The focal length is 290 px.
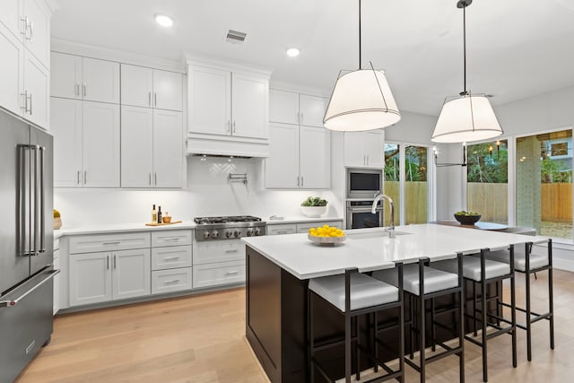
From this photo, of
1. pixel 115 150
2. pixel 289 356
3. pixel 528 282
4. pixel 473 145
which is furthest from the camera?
pixel 473 145

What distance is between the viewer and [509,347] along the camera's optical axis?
234 cm

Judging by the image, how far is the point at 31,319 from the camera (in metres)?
2.13

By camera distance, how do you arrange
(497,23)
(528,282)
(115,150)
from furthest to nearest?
(115,150), (497,23), (528,282)

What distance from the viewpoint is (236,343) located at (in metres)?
2.46

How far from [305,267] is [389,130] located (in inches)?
184

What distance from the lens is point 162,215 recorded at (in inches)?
150

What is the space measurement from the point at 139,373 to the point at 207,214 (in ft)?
7.41

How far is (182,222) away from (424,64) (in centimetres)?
371

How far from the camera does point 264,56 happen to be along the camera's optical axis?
3516mm

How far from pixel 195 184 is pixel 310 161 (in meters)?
1.72

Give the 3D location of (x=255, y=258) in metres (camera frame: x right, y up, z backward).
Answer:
(-0.25, -0.53, -2.29)

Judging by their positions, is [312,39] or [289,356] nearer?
[289,356]

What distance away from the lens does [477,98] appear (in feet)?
7.64

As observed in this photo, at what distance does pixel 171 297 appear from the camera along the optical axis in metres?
3.51

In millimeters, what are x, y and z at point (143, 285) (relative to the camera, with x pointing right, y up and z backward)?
(-1627, -1065, -3273)

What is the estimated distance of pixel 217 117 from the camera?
144 inches

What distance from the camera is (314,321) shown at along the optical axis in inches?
72.9

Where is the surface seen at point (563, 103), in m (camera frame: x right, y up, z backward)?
(4.37, 1.39, -4.57)

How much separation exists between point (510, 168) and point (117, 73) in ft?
21.2

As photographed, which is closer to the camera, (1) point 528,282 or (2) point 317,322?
(2) point 317,322

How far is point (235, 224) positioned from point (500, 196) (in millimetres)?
5071

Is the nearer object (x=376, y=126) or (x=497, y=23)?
(x=376, y=126)
